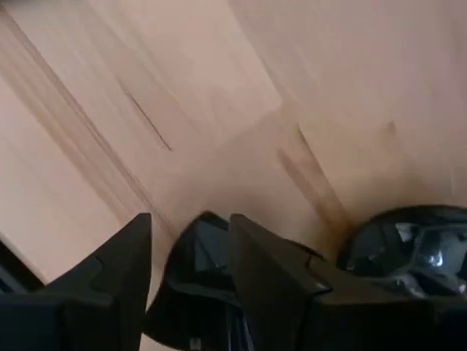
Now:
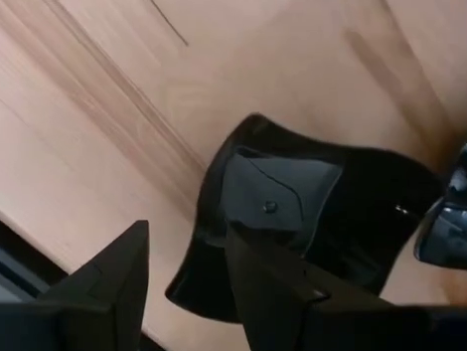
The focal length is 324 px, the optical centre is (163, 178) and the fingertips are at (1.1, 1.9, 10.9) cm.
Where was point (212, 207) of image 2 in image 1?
[181, 258]
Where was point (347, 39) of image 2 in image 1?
[279, 156]
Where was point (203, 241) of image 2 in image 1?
[169, 286]
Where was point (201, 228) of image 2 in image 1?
[170, 274]
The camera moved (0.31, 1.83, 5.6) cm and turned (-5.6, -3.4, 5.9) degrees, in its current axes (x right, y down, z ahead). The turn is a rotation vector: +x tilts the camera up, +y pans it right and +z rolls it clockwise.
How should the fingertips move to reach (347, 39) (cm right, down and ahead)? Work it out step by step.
In image 1: (279, 156)
Lens distortion: small
Without the rotation = (279, 156) rotated by (5.6, 3.4, -5.9) degrees = (298, 110)
Disparity in y = 110 - 39 = 71 px
Pixels from centre = 110 - 178 = -68 px
Depth = (focal length * move down - pixels from centre * move ahead) / disparity = (324 * 1.83 - (-68) * 5.6) / 71 = (592.92 - (-380.8)) / 71 = 973.72 / 71 = 13.7 cm
Right of the camera ~ 7.9 cm
Down from the camera ~ -6.0 cm
Offset = (right, down, depth) - fingertips = (7.9, -6.0, 13.7) - (1.1, 1.9, 10.9) = (6.8, -7.9, 2.8) cm
Would closing now pinch that exact spot? no
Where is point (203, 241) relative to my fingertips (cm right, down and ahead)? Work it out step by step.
In image 1: (169, 286)
Lens distortion: small
Without the rotation = (169, 286) rotated by (5.6, 3.4, -5.9) degrees = (197, 250)
Disparity in y = 250 - 241 = 9 px, too small to triangulate
Depth by eye ~ 13.6 cm
Right of the camera = (x - centre x) * depth / focal length = (203 - 163) * 13.6 / 324 = 1.7 cm
Down from the camera = (y - centre y) * depth / focal length = (241 - 178) * 13.6 / 324 = 2.6 cm
Offset = (right, down, depth) - fingertips = (1.7, 2.6, 13.6) - (1.1, 1.9, 10.9) = (0.6, 0.7, 2.7) cm
Would closing now pinch that exact spot? no
